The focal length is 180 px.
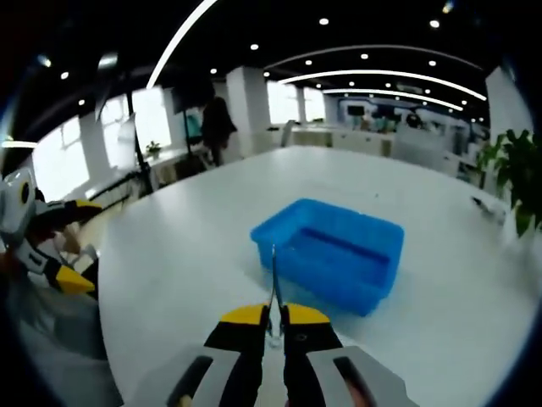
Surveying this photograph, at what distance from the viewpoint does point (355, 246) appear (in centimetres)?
24.8

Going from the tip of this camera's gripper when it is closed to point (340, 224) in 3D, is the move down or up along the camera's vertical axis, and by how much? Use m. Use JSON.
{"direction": "up", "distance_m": 0.050}

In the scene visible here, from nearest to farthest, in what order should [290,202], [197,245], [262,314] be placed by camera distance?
[262,314] → [197,245] → [290,202]

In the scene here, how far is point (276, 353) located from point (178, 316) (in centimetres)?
12.4

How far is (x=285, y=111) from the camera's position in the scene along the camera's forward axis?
4888 mm

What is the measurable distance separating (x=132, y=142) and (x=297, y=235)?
2.340 ft

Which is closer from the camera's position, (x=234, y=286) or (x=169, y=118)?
(x=234, y=286)

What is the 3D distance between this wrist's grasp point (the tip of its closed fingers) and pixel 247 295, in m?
0.089

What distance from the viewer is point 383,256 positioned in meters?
0.219

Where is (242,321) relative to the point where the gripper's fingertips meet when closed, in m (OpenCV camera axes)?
(-0.019, -0.009, -0.048)

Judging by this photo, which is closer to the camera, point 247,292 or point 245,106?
point 247,292

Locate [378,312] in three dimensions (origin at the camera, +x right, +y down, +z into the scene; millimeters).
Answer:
(117, 107, 155)

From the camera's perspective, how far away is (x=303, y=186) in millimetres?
481

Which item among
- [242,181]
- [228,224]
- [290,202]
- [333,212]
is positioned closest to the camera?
[333,212]

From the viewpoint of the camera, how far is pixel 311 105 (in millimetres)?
4980

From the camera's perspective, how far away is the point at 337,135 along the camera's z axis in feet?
8.014

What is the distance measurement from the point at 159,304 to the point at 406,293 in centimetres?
32.1

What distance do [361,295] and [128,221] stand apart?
1.934ft

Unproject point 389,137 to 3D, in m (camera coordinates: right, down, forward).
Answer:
(1.699, -1.150, 2.041)

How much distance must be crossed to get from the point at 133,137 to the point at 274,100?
5076 mm

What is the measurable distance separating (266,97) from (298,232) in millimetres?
4718

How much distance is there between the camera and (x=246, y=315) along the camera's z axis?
0.276ft

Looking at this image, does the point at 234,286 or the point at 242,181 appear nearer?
the point at 234,286

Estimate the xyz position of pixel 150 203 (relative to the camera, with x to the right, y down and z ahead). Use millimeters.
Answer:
(-419, -43, 506)

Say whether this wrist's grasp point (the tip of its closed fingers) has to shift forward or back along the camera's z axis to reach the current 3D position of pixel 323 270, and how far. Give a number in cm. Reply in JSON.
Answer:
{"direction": "forward", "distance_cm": 4.2}

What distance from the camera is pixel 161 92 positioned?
2.914 m

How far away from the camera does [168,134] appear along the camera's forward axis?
3527 millimetres
